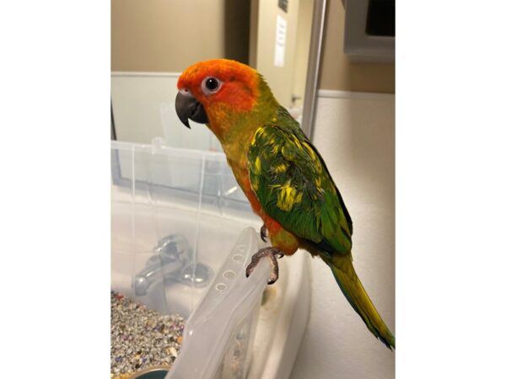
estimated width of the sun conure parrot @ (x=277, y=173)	6 centimeters
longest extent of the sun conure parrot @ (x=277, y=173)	27 centimeters
